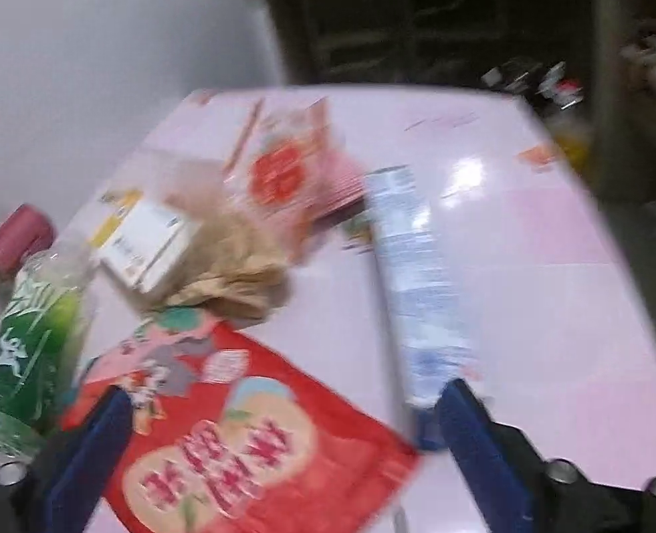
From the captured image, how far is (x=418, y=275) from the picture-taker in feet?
0.728

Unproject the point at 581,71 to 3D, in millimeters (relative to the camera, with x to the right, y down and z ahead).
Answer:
(940, -705, 1166)

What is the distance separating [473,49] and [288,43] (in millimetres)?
661

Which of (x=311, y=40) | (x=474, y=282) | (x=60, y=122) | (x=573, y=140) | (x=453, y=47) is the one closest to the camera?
(x=474, y=282)

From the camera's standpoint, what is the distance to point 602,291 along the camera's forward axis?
246 millimetres

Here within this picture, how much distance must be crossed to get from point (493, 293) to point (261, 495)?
192 millimetres

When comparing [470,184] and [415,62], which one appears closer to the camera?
[470,184]

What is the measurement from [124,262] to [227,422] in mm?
169

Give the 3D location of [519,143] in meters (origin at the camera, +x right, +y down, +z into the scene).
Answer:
(0.213, -0.134, 0.403)

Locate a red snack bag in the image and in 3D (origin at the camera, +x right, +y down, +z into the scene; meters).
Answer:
[248, 479], at (-0.037, 0.103, 0.177)

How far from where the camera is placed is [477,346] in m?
0.236

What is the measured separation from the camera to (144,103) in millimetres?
643

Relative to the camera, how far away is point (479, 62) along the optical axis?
1300 millimetres

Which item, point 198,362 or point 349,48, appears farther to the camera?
point 349,48

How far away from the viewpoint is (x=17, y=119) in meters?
0.383

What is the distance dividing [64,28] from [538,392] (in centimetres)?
68.3

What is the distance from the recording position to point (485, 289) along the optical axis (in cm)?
26.7

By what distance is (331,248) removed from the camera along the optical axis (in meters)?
0.325
